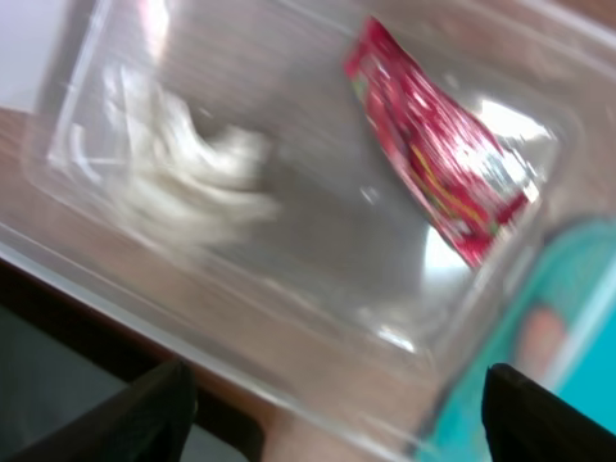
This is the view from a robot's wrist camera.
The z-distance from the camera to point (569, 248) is 9.3 inches.
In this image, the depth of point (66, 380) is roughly 12.6 inches.
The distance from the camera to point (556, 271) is 9.4 inches.
